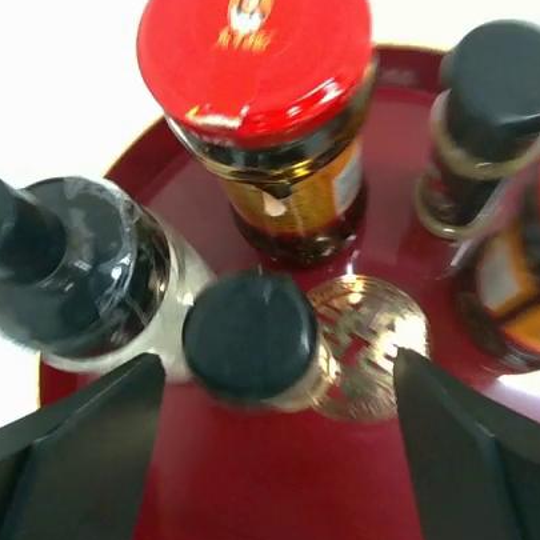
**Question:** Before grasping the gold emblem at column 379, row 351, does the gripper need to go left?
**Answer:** Nope.

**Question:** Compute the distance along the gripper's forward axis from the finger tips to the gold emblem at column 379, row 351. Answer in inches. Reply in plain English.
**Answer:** Measured along the approach axis, the fingertips are short of the gold emblem at column 379, row 351 by 2.3 inches.

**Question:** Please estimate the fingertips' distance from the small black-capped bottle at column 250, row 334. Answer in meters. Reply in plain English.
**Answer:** From the end effector fingertips to the small black-capped bottle at column 250, row 334 it is 0.012 meters.

